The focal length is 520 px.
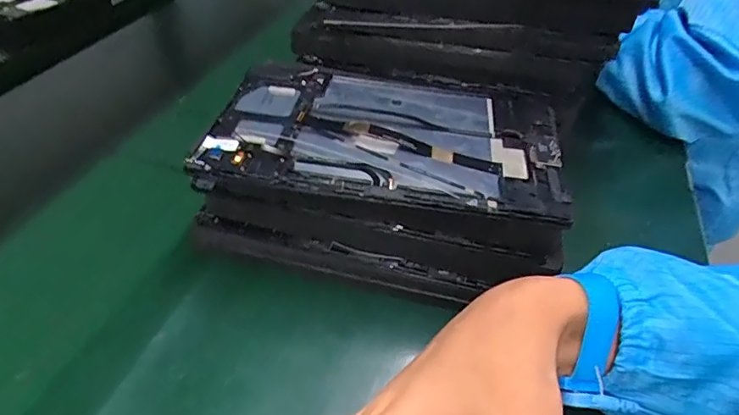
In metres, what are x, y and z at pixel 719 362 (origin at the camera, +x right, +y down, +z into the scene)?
(0.165, 0.073, 0.245)

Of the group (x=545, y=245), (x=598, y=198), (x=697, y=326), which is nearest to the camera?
(x=697, y=326)

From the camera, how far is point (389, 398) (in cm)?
23.2

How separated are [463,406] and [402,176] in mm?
157

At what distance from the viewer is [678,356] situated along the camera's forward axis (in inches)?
9.72

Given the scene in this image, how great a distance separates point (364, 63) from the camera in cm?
44.4

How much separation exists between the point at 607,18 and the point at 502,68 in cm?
8.9

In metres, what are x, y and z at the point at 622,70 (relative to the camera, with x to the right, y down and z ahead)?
(0.249, -0.135, 0.513)

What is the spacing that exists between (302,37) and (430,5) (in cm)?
11.0

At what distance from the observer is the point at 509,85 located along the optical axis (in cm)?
42.4

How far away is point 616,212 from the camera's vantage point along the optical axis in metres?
0.614

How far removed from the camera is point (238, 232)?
1.215 feet

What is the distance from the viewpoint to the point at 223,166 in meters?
0.325

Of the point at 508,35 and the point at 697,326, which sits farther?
the point at 508,35

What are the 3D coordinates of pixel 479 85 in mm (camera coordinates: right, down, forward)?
(90, -100, 427)

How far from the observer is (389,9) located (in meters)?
0.419

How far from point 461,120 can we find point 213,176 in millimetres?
192

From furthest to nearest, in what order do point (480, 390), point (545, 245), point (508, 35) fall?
point (508, 35) → point (545, 245) → point (480, 390)

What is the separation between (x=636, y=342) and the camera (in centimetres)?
25.1

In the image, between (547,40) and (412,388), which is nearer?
(412,388)

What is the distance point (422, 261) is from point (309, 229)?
3.12 inches

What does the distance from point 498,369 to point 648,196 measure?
446 mm

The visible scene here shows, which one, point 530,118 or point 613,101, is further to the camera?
point 613,101
